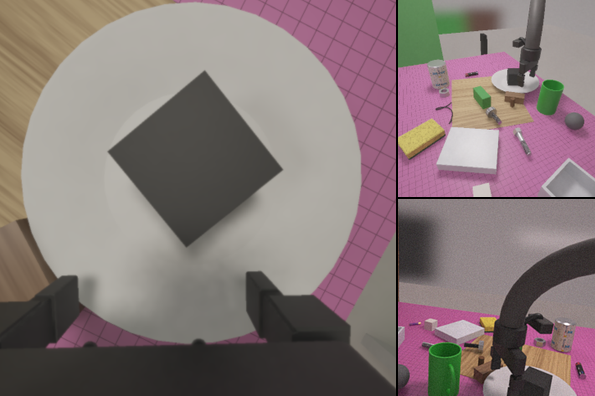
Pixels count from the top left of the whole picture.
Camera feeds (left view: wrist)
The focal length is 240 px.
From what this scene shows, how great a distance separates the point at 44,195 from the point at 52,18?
12.9 cm

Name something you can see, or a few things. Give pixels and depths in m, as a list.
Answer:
- block [13,262]: 0.146 m
- cube [195,159]: 0.113 m
- plate [122,226]: 0.173 m

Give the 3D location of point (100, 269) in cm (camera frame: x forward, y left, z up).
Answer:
(16.3, 6.9, -5.0)

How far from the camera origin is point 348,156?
0.159 metres

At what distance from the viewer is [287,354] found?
0.067 metres

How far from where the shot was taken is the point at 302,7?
0.176m

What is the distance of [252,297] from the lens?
122 mm

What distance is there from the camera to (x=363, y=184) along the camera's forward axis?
185mm

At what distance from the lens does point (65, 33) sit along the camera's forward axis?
16.7cm

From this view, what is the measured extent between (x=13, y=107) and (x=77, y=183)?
0.250 feet

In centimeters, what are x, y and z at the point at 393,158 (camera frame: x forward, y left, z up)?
(18.5, -14.6, 2.9)

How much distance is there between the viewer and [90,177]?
0.167 meters

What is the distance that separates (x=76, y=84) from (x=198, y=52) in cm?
8.4

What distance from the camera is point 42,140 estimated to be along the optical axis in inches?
5.93

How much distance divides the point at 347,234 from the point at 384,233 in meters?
0.052
